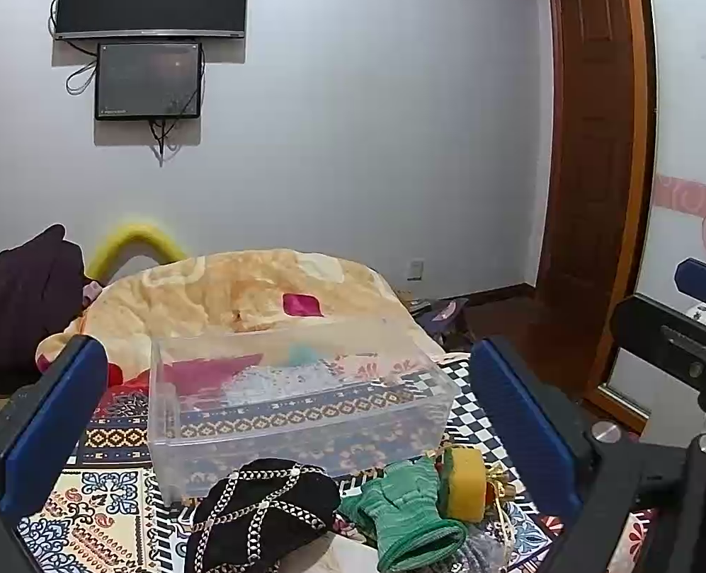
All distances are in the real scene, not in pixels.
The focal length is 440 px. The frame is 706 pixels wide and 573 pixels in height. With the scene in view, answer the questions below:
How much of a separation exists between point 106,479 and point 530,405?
14.32 inches

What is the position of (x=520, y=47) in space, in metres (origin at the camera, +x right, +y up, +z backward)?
(0.980, 1.265, -2.024)

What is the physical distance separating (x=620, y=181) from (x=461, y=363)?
1853 millimetres

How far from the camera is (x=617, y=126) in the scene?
177.8 centimetres

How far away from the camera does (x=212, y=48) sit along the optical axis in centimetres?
140.9

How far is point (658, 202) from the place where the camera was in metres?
1.17

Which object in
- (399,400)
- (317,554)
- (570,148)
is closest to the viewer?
(317,554)

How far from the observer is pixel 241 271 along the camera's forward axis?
0.97 meters

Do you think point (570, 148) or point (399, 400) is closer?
point (399, 400)

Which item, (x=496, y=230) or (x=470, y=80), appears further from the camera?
(x=496, y=230)

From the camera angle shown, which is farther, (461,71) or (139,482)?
(461,71)

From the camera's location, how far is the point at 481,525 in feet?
1.00

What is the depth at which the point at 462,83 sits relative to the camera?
1.93m

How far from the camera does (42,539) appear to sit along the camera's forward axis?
0.23 metres

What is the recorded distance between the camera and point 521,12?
196.3 centimetres

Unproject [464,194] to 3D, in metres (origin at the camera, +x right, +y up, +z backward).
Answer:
(0.583, 0.456, -2.155)

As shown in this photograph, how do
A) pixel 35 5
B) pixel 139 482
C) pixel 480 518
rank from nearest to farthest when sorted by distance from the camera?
1. pixel 480 518
2. pixel 139 482
3. pixel 35 5

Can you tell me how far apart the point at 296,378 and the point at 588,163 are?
2.14 m

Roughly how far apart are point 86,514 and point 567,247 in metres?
2.47

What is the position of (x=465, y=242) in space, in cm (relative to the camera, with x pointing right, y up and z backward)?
(60.3, 22.1, -226.4)

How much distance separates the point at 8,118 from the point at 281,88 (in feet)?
3.64

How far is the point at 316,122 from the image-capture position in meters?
1.69

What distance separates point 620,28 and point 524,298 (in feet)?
5.39
